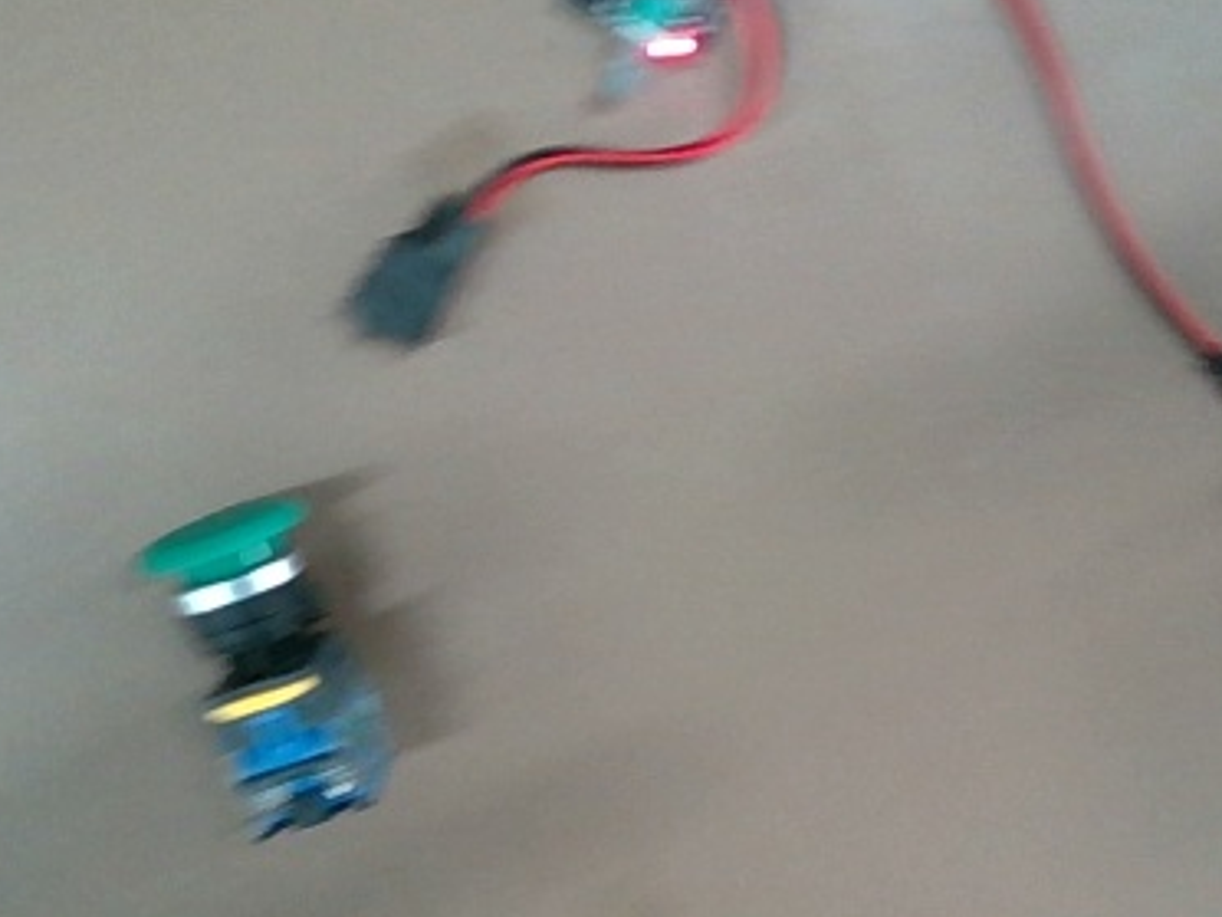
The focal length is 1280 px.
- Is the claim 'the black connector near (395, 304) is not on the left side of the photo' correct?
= no
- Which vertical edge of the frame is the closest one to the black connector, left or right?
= left
